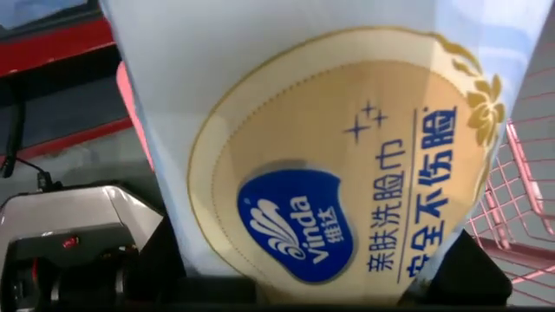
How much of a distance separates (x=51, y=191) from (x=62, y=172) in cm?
8.5

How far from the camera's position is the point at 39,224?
69.1cm

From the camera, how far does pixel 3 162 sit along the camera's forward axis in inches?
28.19

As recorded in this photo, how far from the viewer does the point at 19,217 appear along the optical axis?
68.2cm

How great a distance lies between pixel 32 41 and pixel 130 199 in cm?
42.2

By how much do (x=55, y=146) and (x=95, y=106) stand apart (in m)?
0.15

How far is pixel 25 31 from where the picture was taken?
0.36m

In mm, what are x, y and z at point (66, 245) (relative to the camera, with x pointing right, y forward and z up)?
(-529, 700, -224)

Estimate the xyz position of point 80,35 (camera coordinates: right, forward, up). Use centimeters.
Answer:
(-27.1, 38.4, 16.8)

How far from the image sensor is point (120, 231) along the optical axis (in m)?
0.71

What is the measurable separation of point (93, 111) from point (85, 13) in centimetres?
46.4

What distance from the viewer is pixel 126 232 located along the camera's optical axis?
71.3 cm

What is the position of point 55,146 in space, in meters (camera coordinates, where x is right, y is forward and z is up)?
(-0.588, 0.738, 0.029)

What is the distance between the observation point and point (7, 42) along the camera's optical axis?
0.36 metres

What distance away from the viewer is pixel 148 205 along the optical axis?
0.71 meters

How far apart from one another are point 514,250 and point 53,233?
933mm

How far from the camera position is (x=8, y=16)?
1.183ft
